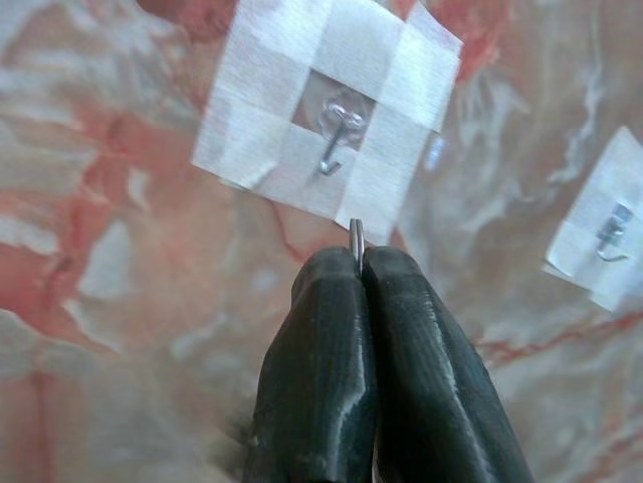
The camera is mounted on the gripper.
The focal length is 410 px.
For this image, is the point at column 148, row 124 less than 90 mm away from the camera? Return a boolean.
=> False
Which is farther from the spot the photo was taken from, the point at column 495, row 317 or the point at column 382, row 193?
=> point at column 495, row 317
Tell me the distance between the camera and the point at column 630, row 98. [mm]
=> 243
